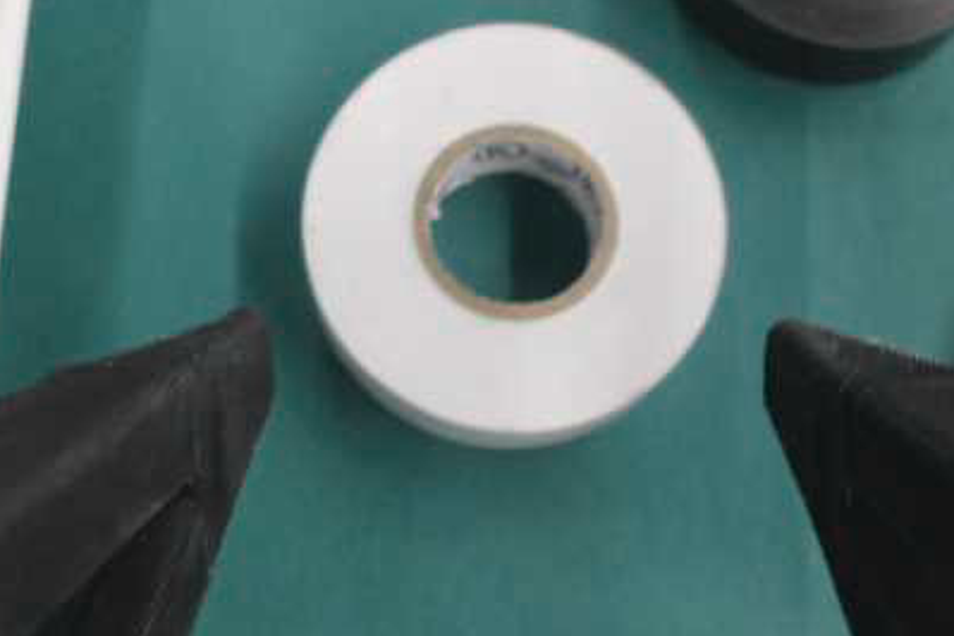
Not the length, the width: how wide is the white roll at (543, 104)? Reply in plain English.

To fit around the white roll at (543, 104), the fingers should spread 0.076 m.

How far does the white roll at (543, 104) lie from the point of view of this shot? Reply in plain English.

From where the picture was taken, the white roll at (543, 104) is about 0.275 m away.

